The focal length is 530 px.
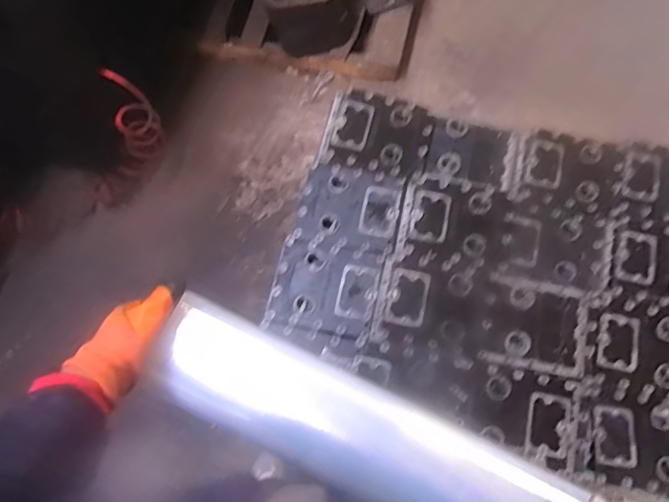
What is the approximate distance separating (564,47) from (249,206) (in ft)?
3.777

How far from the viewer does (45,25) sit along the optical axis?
1.465 metres

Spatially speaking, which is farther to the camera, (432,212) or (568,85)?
(568,85)

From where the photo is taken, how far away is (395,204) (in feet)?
4.438

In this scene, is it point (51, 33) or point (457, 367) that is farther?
point (51, 33)

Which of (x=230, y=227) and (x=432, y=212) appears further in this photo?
(x=230, y=227)

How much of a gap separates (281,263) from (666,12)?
156.3cm

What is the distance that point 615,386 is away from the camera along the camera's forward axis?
1.208 m

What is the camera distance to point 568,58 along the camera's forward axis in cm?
172.0

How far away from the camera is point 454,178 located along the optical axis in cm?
137.3

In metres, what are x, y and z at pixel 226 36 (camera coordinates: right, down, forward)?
(-0.335, -0.669, 1.727)

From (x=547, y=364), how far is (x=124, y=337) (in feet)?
3.273

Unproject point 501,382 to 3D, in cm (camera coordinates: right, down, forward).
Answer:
(38.1, 30.1, 117.0)

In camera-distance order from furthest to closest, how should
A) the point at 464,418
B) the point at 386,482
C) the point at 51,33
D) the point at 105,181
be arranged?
the point at 105,181, the point at 51,33, the point at 464,418, the point at 386,482

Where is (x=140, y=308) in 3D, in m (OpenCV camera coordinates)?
(-0.194, 0.060, 0.545)

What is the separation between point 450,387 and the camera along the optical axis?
1163mm

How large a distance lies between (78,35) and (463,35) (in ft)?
3.872

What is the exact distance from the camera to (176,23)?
167.0 cm

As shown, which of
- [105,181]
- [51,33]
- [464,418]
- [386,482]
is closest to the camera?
[386,482]

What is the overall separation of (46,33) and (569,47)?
156.4 cm

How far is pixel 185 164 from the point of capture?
1710mm

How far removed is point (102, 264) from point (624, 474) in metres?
1.508

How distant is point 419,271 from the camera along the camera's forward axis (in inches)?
50.39
